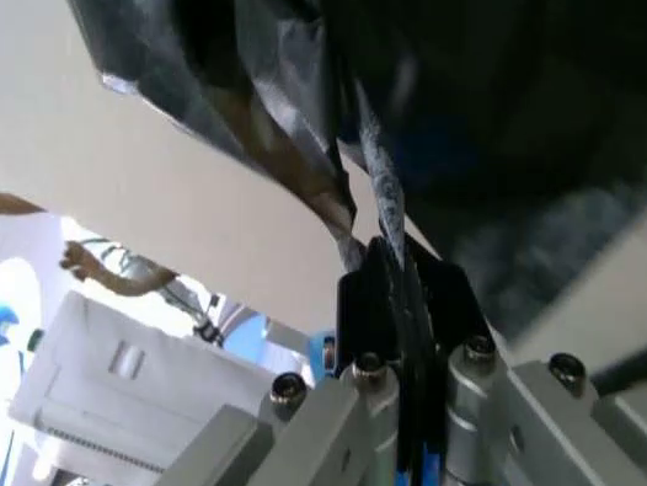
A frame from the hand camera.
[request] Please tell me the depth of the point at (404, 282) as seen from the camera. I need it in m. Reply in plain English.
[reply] Measured from the camera, the point at (404, 282) is 0.120 m away.
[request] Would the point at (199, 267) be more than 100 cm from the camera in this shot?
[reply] nope
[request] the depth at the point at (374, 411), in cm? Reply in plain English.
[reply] The range from the camera to the point at (374, 411) is 8.7 cm.
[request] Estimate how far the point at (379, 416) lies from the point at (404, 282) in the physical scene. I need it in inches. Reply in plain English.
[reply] A straight line from the point at (404, 282) to the point at (379, 416) would be 1.6 in long.
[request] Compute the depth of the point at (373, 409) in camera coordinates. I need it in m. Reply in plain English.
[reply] Looking through the camera, the point at (373, 409) is about 0.087 m away.
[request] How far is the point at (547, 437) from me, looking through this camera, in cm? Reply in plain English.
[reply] The point at (547, 437) sits 6.7 cm from the camera.
